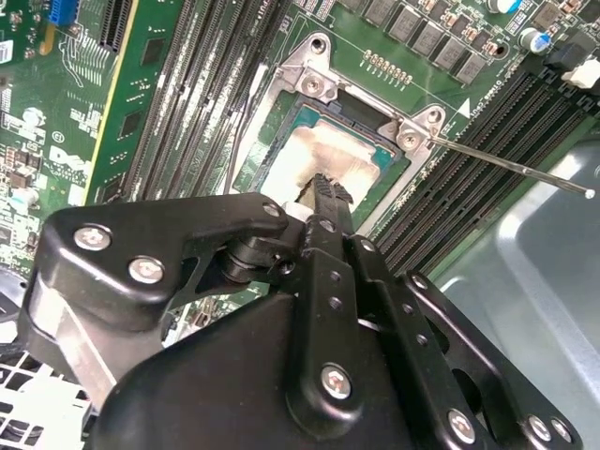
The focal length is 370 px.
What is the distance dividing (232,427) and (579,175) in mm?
175

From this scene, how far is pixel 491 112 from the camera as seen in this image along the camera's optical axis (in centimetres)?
15.0

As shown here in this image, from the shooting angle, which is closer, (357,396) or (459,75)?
(357,396)

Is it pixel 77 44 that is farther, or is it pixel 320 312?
pixel 77 44

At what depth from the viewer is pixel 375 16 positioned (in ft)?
0.43

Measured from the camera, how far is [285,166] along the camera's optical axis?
0.16m

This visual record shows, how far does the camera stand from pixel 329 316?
0.08m

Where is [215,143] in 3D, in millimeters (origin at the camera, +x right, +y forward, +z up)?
(-36, 162, 35)

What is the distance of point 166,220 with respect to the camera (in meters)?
0.09

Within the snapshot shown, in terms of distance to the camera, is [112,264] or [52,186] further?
[52,186]

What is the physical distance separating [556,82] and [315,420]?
14.7 cm

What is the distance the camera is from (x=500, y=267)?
6.85 inches

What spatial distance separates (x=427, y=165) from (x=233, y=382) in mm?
137

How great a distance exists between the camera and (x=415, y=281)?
118 mm

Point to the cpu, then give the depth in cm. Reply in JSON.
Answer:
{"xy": [333, 151], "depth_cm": 15.6}

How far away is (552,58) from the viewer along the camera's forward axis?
0.13 meters

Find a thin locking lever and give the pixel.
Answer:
(506, 166)

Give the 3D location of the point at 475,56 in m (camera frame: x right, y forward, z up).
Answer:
(0.066, 0.138, 0.062)

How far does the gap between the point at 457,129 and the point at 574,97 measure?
0.04m
